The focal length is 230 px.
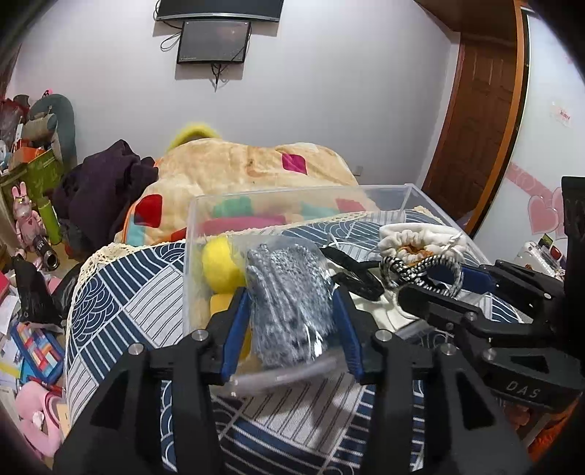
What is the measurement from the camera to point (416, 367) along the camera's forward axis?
0.061m

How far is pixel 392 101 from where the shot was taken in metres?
1.474

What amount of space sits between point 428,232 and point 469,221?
1315 millimetres

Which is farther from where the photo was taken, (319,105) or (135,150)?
(319,105)

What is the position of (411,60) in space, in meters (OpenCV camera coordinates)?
(1.000, -1.481, 1.252)

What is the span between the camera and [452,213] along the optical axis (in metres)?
1.725

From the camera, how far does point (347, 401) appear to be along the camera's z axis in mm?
131

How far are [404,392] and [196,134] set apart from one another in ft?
4.886

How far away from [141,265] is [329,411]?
0.236 m

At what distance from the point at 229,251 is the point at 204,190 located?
452 millimetres

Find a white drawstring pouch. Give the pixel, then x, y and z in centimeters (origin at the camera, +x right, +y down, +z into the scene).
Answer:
(424,237), at (11.2, 0.1, 16.8)

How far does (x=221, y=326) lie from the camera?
8.4 cm

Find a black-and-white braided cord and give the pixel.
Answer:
[408, 271]

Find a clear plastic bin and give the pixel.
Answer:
[219, 204]

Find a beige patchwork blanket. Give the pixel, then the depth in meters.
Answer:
[256,168], 0.631 meters

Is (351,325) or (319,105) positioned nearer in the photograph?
(351,325)

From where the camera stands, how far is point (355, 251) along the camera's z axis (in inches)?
10.05

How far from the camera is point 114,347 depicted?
0.437ft

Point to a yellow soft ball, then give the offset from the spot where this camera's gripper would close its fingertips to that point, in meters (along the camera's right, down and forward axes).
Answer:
(219, 266), offset (-0.053, -0.012, 0.028)

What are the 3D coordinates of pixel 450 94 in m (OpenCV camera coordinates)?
(1.554, -1.399, 1.460)

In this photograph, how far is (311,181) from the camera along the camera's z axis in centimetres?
64.7

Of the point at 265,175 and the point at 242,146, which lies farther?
the point at 242,146

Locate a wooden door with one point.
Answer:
(475, 109)
